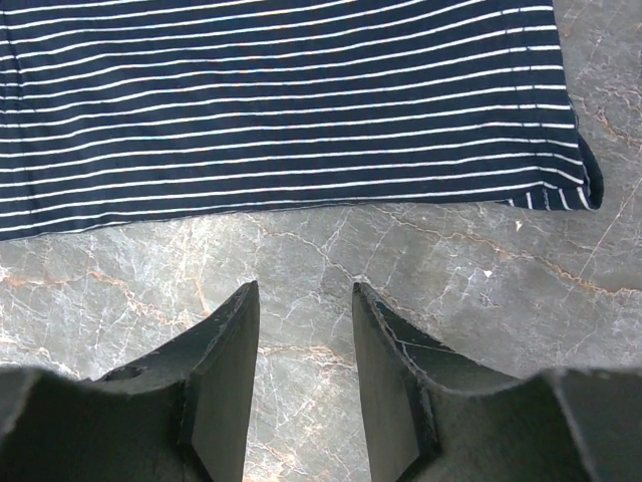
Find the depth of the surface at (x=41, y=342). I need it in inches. Roughly 8.7 in.
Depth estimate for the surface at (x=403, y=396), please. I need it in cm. 6.5 cm or so.
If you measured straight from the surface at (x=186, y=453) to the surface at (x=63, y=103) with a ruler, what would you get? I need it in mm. About 197 mm.
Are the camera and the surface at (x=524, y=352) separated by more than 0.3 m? no
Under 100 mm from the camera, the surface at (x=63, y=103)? no
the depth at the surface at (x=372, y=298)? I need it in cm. It's roughly 12.3 cm from the lens.
